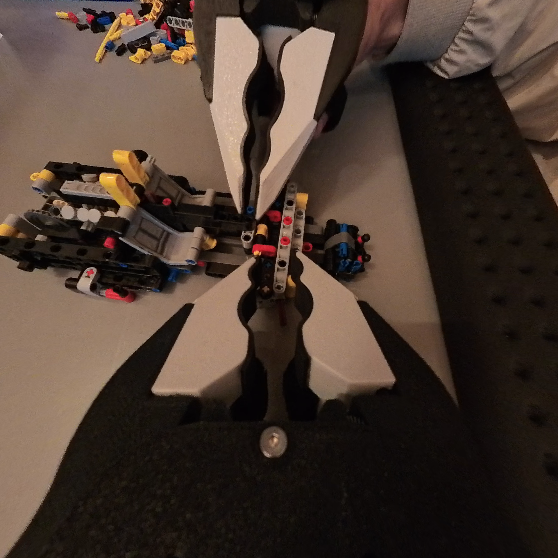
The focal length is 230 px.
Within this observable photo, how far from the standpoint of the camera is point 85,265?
0.484 ft

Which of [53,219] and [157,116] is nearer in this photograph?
[53,219]

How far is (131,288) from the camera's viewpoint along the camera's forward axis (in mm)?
154

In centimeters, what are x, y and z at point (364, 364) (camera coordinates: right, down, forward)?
(2.6, 2.6, 7.1)

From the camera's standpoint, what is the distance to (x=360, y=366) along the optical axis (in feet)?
0.230

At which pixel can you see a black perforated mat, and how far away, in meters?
[483,241], 0.162 meters

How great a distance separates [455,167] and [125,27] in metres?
0.382

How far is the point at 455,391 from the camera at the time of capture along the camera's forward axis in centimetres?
14.4

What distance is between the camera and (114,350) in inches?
5.79

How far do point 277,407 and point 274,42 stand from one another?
218mm

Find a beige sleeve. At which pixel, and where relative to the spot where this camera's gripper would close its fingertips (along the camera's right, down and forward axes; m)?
[483,45], offset (0.179, -0.190, 0.052)

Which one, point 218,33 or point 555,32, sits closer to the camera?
point 218,33

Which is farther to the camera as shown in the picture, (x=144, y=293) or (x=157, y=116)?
(x=157, y=116)

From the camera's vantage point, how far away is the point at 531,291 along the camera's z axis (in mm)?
148

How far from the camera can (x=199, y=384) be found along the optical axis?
0.064 metres

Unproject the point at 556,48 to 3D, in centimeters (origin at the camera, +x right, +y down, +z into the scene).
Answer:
(25.1, -20.9, 21.2)

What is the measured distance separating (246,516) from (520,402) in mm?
160

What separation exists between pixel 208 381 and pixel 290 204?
134mm

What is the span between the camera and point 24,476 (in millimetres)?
122
